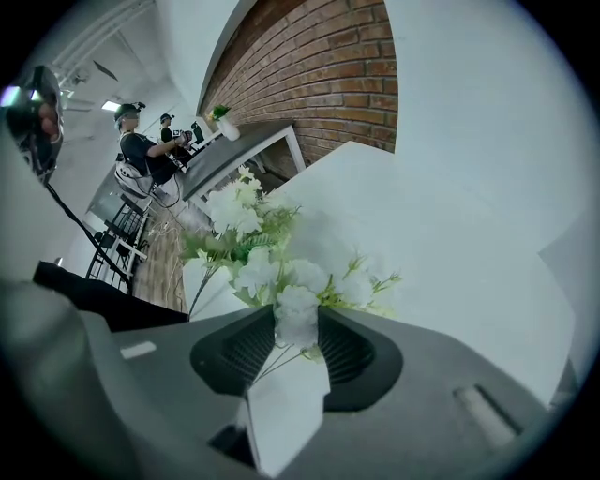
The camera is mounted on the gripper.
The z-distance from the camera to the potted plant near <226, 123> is 0.794 meters.
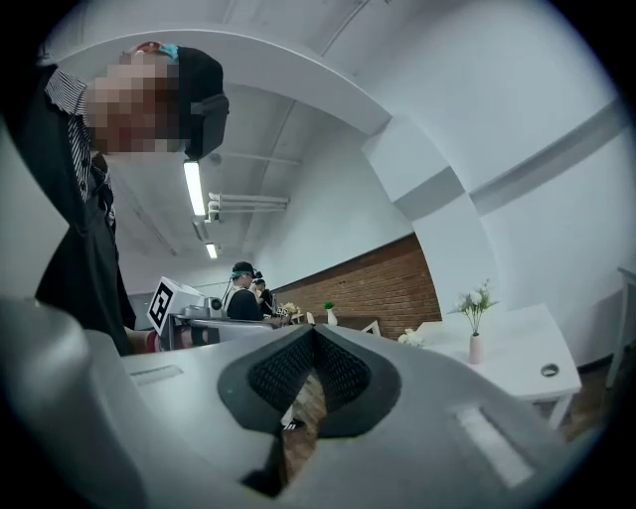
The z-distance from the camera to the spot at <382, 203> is 1.079 meters.
